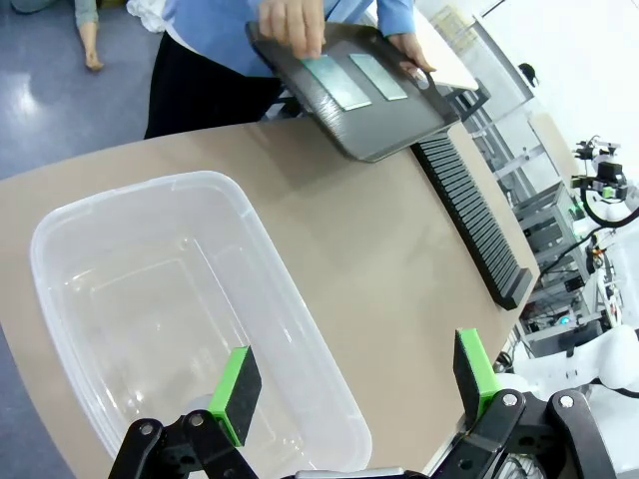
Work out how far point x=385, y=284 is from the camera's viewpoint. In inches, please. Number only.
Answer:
22.5
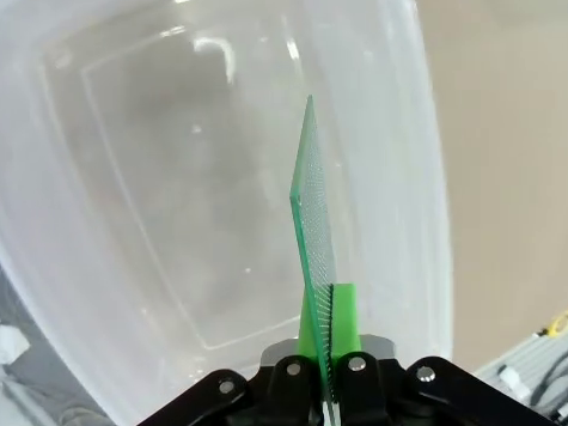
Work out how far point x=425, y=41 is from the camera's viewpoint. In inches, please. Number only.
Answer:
11.3
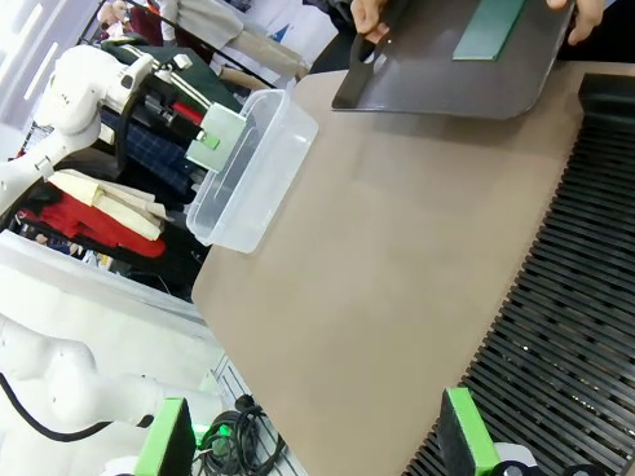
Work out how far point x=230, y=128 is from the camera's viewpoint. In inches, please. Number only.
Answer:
34.4
